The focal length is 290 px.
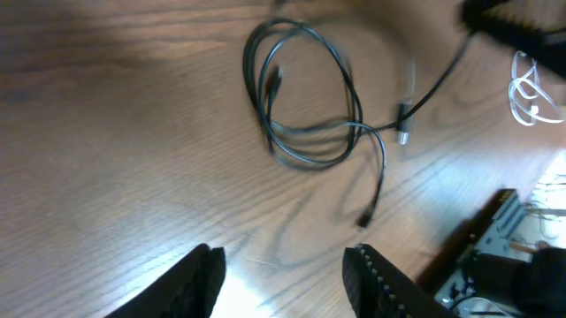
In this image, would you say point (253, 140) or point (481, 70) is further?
point (481, 70)

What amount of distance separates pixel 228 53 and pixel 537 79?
0.723 metres

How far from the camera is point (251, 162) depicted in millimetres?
294

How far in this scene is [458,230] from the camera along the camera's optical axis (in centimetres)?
45.7

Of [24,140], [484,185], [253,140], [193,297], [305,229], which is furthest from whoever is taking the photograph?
[484,185]

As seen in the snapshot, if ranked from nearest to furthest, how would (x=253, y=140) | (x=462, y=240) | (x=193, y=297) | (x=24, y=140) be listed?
1. (x=193, y=297)
2. (x=24, y=140)
3. (x=253, y=140)
4. (x=462, y=240)

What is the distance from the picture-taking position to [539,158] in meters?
0.617

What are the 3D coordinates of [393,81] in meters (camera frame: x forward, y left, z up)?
(0.410, -0.155, 0.111)

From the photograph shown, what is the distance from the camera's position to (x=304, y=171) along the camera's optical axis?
32.4 cm

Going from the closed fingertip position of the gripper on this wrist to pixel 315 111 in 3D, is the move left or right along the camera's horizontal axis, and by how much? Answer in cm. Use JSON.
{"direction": "right", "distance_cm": 3.6}

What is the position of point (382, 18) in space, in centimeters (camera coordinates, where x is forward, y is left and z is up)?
(40.9, -13.9, 20.1)

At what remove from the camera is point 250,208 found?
0.290m

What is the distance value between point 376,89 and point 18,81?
370 mm

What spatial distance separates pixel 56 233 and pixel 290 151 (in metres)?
0.215

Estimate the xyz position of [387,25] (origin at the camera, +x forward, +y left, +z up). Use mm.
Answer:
(413, -148, 194)

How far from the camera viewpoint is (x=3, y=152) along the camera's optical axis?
203mm

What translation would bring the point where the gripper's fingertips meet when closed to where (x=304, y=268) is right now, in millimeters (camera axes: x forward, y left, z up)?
(219, -22, -86)

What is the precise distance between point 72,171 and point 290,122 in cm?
20.4

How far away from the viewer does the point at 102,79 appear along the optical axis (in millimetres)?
236

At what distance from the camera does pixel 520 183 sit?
0.567 m

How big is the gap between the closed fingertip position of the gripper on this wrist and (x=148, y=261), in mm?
193

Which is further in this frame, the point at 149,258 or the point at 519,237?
the point at 519,237

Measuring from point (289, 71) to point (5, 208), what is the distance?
27.3 cm

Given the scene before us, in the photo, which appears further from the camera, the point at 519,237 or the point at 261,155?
the point at 519,237

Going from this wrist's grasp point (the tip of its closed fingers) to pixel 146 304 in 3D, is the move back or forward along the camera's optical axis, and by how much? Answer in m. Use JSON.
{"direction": "back", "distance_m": 0.036}

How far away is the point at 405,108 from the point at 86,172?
39.2cm

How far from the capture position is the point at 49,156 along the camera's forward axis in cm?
21.5
